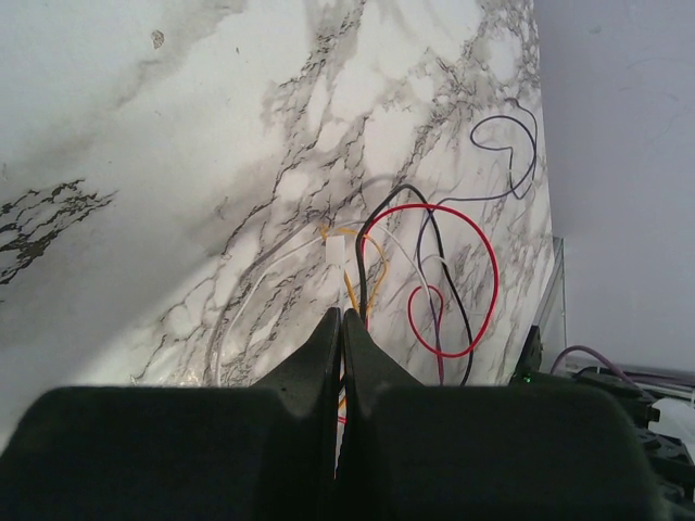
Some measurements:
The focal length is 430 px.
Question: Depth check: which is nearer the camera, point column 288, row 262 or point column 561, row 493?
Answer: The nearer one is point column 561, row 493.

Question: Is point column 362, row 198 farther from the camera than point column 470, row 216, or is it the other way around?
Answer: Point column 470, row 216 is deeper.

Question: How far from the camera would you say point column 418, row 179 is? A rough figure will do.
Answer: Close to 0.29 metres.

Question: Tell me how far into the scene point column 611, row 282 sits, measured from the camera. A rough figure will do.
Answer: Depth: 0.73 metres.

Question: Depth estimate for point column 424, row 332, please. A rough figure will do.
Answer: Maybe 0.31 metres.

